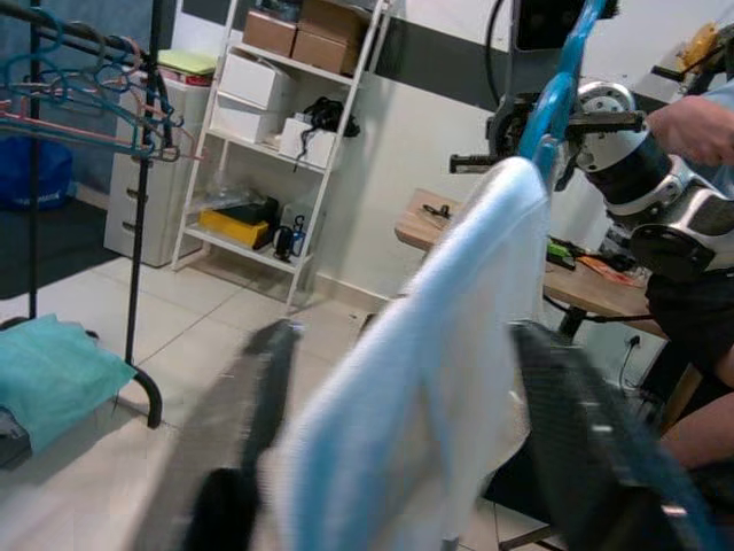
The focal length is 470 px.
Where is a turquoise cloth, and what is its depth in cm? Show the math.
Pixel: (57, 375)
Opposite edges: (19, 325), (86, 415)
Span in pixels = sqrt((86 - 19)^2 + (415 - 325)^2) = 112 px
Real span: about 24.0 cm
Distance from the camera = focal length * real span / span in pixels = 470 * 24.0 / 112 = 100.7 cm
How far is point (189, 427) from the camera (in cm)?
7.3
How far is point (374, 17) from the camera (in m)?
1.584
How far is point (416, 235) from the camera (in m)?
0.962
